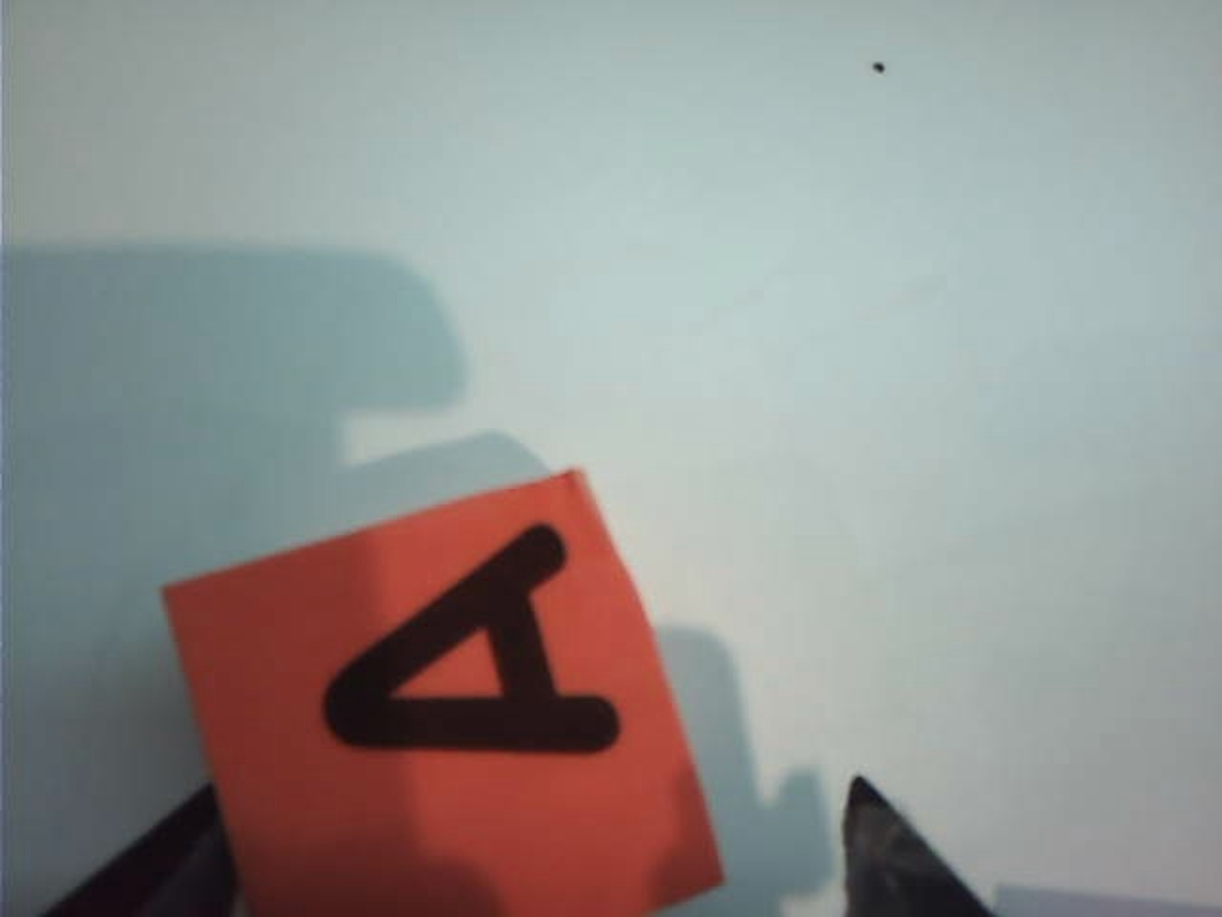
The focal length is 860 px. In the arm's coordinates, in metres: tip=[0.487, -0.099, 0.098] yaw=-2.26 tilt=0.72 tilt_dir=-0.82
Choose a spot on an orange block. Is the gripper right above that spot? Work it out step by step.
Orange block: pixel (440, 721)
Where the gripper would land: (542, 808)
Offset right in the picture ≈ -0.011 m
Offset up in the picture ≈ 0.009 m
Picture right, in the arm's axes = (cos(yaw), sin(yaw)) = (cos(-2.26), sin(-2.26)) = (-0.636, -0.772)
Picture up, in the arm's axes = (-sin(yaw), cos(yaw)) = (0.772, -0.636)
Move = offset right * picture right + offset up * picture up = -0.011 * (-0.636, -0.772) + 0.009 * (0.772, -0.636) = (0.014, 0.003) m
New position = tip + move = (0.487, -0.099) + (0.014, 0.003) = (0.501, -0.096) m
Distance to move = sqrt(0.014^2 + 0.003^2) = 0.014 m
Lined up (within 0.02 m)? 0.014 < 0.02, so yes
